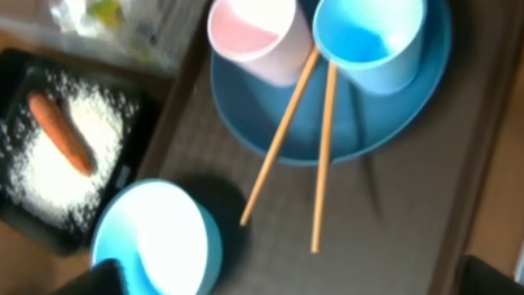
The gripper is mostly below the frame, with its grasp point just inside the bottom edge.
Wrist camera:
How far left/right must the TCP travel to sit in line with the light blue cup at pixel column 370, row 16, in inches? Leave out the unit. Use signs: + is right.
+2.6
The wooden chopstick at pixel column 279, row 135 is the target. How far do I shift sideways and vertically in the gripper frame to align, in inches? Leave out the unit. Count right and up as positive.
(-0.1, -2.6)
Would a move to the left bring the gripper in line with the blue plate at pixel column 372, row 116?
nope
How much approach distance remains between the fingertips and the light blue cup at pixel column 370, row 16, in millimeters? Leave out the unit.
264
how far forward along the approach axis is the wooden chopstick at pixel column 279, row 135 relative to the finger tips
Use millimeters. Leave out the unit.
231
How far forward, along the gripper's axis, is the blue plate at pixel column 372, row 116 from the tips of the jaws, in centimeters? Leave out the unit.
25.9
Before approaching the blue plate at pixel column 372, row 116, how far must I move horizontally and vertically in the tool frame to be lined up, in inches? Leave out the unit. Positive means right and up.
(+3.0, -2.3)
